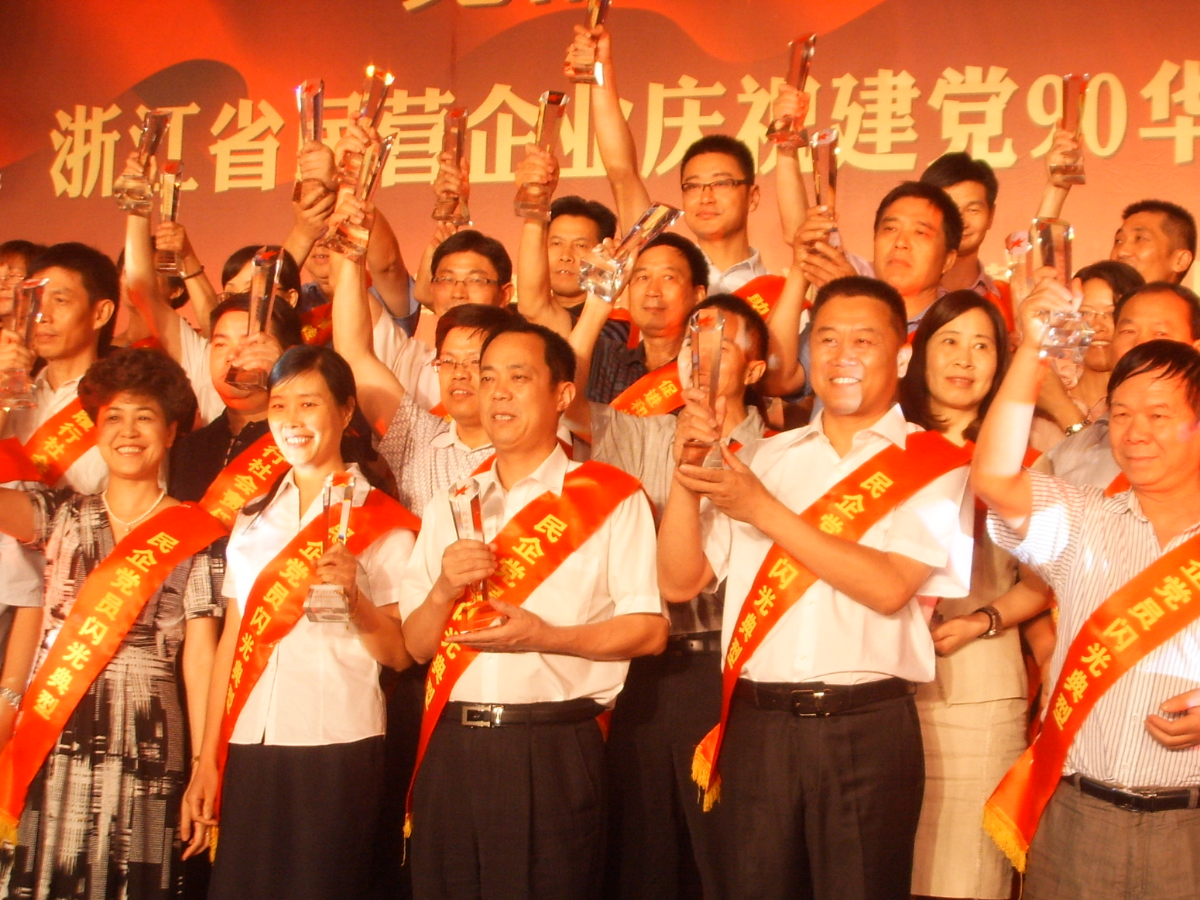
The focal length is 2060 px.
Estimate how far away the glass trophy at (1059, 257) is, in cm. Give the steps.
Edge pixels: (1045, 217), (1075, 384)
Physical size ≈ 28.9 cm
Apparent size = √((1075 - 1045)² + (384 - 217)²) = 170 px
Depth = focal length · physical size / apparent size = 2060 · 28.9 / 170 = 350.2 cm
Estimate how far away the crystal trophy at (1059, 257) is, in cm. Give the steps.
Edge pixels: (1045, 216), (1074, 383)
Physical size ≈ 28.8 cm
Apparent size = √((1074 - 1045)² + (383 - 216)²) = 169 px
Depth = focal length · physical size / apparent size = 2060 · 28.8 / 169 = 351.1 cm
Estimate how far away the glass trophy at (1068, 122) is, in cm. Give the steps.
Edge pixels: (1071, 74), (1066, 187)
Physical size ≈ 26.6 cm
Apparent size = √((1071 - 1066)² + (187 - 74)²) = 113 px
Depth = focal length · physical size / apparent size = 2060 · 26.6 / 113 = 484.9 cm
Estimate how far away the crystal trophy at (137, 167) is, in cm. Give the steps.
Edge pixels: (149, 111), (130, 213)
Physical size ≈ 25.1 cm
Apparent size = √((149 - 130)² + (213 - 111)²) = 104 px
Depth = focal length · physical size / apparent size = 2060 · 25.1 / 104 = 497.2 cm
